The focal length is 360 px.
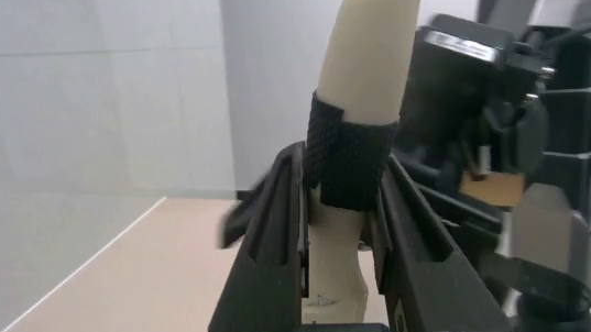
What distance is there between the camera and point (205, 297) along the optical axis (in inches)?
26.31

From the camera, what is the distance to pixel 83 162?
75.6 cm

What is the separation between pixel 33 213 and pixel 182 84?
25.48 inches

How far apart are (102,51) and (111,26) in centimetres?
6.7

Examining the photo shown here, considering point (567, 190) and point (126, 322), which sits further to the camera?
point (126, 322)

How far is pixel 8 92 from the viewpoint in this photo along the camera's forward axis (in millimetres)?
578

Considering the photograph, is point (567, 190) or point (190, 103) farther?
point (190, 103)

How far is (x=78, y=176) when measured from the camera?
747mm

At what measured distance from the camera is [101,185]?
820 millimetres

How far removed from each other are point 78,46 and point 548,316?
888mm

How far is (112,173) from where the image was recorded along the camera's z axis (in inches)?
33.68

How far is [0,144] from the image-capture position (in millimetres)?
567

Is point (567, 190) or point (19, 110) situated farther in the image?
point (19, 110)

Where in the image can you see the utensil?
(371, 47)

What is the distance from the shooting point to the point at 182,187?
121.8 centimetres

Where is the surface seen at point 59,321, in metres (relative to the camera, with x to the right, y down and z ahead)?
(-0.389, 0.258, 0.599)

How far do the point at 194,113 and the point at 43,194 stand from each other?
2.170ft

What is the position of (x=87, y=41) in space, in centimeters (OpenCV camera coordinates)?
(-42.0, -25.3, 74.3)
